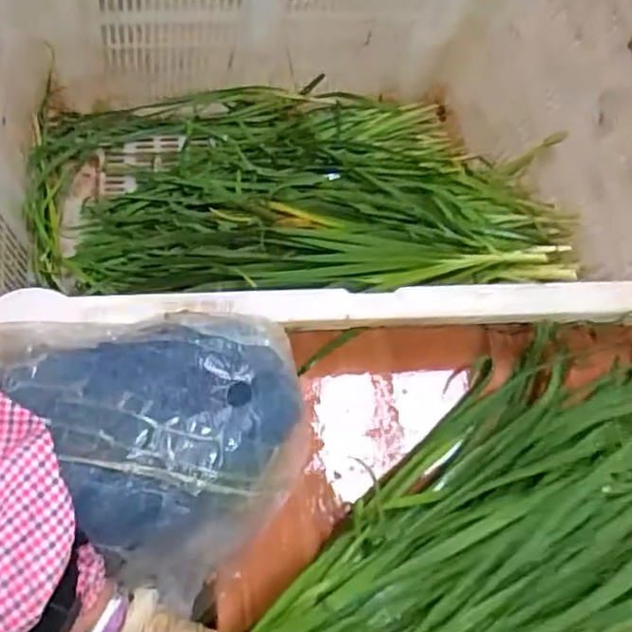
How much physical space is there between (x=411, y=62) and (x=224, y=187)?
297 mm

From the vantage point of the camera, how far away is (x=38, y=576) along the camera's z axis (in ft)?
1.070

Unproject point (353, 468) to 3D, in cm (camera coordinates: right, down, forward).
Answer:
(2.1, 10.9, 51.8)

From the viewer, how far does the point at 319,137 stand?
0.855 meters

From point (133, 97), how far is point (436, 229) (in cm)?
43.7

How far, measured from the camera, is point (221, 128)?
862 millimetres

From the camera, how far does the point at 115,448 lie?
373mm

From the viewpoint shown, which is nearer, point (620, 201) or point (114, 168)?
point (620, 201)

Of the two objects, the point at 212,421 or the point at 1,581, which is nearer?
the point at 1,581

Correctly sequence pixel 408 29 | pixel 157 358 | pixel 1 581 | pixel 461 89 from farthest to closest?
1. pixel 461 89
2. pixel 408 29
3. pixel 157 358
4. pixel 1 581

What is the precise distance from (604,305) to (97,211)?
1.861ft

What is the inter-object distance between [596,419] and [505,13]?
492 mm

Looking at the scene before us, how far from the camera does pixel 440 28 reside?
810mm

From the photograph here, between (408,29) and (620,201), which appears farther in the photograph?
(408,29)

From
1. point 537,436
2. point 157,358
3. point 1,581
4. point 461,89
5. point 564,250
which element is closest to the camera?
point 1,581

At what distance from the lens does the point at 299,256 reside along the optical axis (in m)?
0.708

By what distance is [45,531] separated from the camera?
330 millimetres

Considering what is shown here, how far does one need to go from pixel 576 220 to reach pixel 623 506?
32.8 cm

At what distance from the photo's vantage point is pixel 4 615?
12.58 inches

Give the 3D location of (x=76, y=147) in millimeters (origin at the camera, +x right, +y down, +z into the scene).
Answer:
(-315, -221, 806)

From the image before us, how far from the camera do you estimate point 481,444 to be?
52.4cm

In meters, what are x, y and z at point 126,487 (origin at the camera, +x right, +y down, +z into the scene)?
(-0.111, 0.098, 0.381)

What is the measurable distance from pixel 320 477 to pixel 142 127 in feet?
1.784
